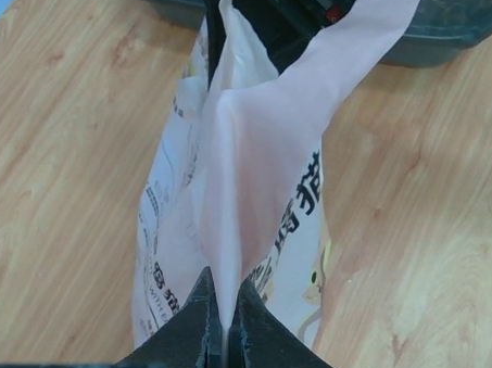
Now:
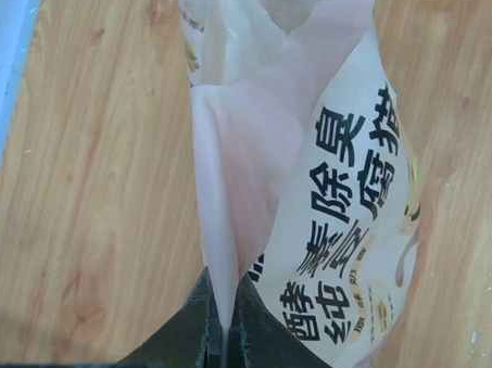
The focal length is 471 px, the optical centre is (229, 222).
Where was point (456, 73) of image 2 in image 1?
[374, 186]
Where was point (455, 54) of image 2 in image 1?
[376, 170]
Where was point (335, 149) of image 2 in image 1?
hidden
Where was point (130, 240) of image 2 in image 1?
[26, 264]
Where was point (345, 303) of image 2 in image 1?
hidden
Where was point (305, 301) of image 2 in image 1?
hidden
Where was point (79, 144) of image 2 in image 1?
[1, 154]
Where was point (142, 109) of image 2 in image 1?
[80, 138]
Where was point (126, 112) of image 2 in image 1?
[62, 136]
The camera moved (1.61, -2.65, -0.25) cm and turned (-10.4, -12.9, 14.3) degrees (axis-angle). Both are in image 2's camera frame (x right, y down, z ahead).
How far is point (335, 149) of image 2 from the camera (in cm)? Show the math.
Same point in image 1: hidden, so can't triangulate
Depth ≈ 18.9 cm
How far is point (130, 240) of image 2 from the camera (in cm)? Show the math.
Same point in image 1: (26, 264)
Lens distortion: small
Without the rotation = (26, 264) rotated by (10.4, 12.9, -14.3) degrees = (148, 212)
Disparity in y = 212 - 240 = -28 px
Pixels from centre = 212 - 222 = -10 px
Depth = (focal length × move down - pixels from centre × move ahead) / disparity = (471 × (-2.65) - (-10) × (-0.25)) / (-28) = (-1248.15 - 2.5) / (-28) = -1250.65 / (-28) = 44.7 cm
